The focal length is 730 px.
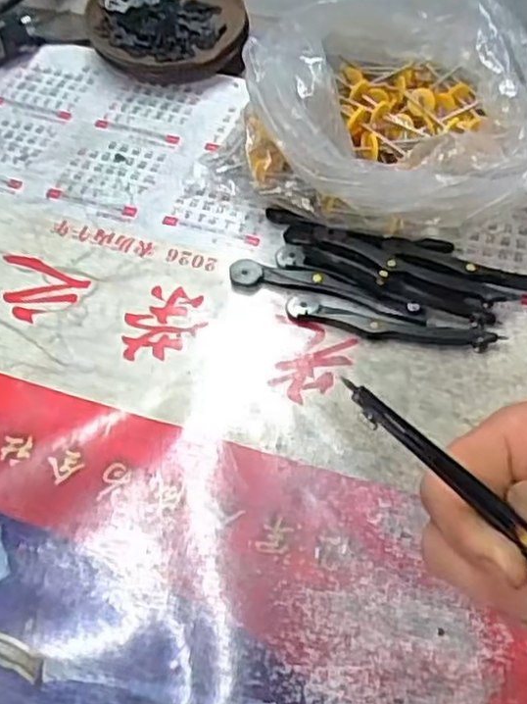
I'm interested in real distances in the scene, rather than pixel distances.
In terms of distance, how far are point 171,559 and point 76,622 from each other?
0.157 ft

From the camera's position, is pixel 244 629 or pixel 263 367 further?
pixel 263 367

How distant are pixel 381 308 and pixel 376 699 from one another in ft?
0.635

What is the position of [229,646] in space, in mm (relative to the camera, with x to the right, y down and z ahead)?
(-14, 124, 317)

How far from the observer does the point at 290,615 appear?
324mm

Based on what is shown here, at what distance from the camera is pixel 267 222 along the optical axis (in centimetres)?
44.8

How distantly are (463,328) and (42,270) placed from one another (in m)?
0.244

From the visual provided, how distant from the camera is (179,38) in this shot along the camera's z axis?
1.704ft

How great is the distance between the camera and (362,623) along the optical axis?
1.059 ft

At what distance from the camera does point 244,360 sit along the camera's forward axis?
399mm

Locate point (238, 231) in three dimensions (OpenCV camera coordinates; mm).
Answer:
(-15, -74, 447)

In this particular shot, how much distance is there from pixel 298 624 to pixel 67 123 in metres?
0.364

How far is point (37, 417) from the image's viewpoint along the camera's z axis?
1.248ft

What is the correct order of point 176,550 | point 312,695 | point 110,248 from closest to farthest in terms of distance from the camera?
point 312,695 < point 176,550 < point 110,248

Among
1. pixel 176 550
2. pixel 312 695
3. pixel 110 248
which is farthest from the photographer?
pixel 110 248

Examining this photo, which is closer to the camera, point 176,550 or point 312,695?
point 312,695

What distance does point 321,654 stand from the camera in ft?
1.037

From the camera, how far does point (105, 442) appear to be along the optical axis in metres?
0.371

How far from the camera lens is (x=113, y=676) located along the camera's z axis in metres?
0.313

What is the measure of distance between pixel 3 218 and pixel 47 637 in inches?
10.03

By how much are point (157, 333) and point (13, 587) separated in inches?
5.79

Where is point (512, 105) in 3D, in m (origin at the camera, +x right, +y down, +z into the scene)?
(0.139, -0.138, 0.405)

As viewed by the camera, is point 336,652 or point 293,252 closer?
point 336,652
